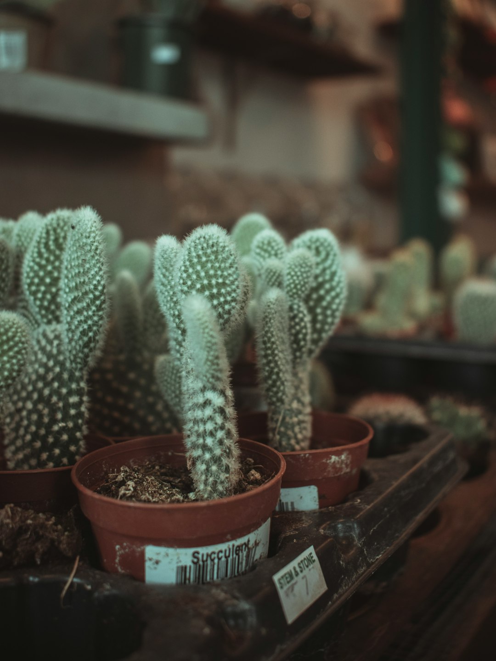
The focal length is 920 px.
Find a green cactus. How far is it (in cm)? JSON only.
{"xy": [200, 348], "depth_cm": 30.6}
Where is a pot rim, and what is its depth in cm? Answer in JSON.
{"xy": [168, 505], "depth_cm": 30.2}
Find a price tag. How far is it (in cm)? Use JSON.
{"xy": [205, 560], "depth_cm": 31.2}
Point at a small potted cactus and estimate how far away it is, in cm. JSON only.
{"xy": [205, 442], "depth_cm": 32.1}
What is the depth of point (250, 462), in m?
0.35
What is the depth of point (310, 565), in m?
0.33
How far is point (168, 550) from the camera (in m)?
0.31
